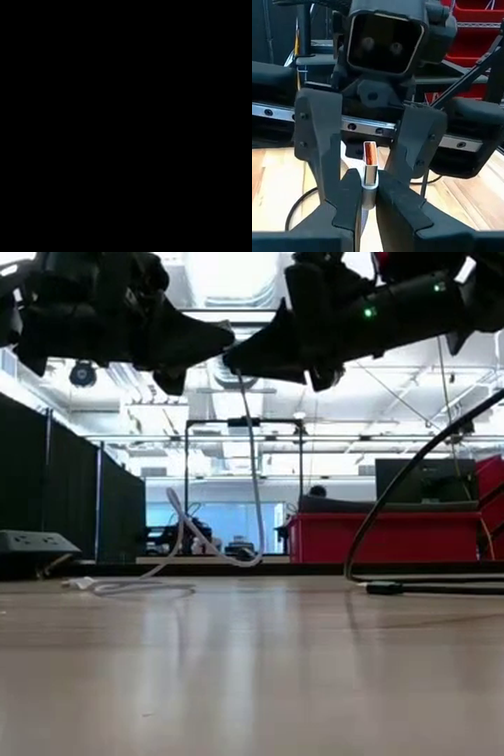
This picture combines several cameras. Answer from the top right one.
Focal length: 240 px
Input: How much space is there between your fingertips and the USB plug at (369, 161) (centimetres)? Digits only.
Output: 1.4
